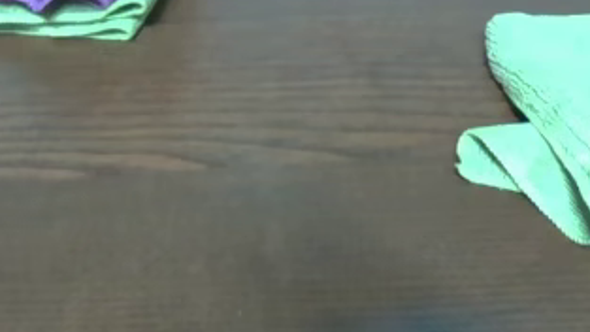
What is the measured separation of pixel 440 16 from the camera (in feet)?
1.36

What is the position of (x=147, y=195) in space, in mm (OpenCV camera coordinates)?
(-73, 15, 307)

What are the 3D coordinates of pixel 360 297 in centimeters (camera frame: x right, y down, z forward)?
(2.8, 5.6, 25.7)

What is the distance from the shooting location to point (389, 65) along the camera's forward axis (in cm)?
37.6

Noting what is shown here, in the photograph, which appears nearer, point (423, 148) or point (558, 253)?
point (558, 253)

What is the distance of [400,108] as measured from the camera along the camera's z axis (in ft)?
1.13

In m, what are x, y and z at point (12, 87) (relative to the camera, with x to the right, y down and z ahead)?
(-0.172, -0.047, 0.378)

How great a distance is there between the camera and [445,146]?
1.056ft

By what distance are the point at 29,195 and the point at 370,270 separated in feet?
0.58

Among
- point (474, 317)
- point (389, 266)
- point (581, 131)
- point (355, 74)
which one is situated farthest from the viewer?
point (355, 74)

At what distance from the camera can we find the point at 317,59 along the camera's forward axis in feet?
1.26

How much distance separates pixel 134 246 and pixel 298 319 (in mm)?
87

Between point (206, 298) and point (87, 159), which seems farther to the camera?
point (87, 159)

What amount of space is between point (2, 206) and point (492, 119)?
10.23 inches

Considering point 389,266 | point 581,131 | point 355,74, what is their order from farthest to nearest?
point 355,74, point 581,131, point 389,266

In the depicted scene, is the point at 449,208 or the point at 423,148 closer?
the point at 449,208

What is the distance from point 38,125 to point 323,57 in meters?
0.17

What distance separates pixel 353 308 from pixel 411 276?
31mm

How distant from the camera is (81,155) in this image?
33.0 cm

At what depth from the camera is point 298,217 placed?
29.1cm

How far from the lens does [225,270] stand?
0.887 feet

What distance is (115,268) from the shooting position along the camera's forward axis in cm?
27.4

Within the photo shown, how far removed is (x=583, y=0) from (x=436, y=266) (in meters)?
0.26
